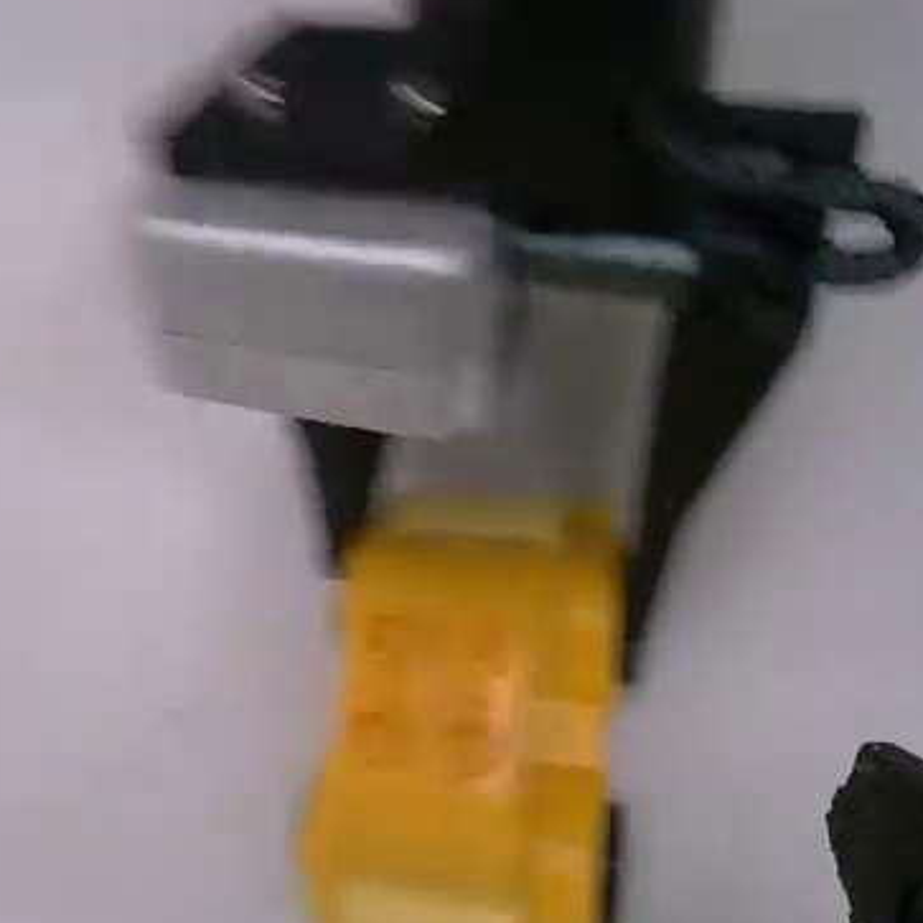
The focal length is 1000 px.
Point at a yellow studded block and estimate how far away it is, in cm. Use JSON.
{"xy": [458, 809], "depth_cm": 15.7}
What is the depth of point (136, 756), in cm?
22.0
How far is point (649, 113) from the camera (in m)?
0.134
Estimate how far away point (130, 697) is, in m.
0.225
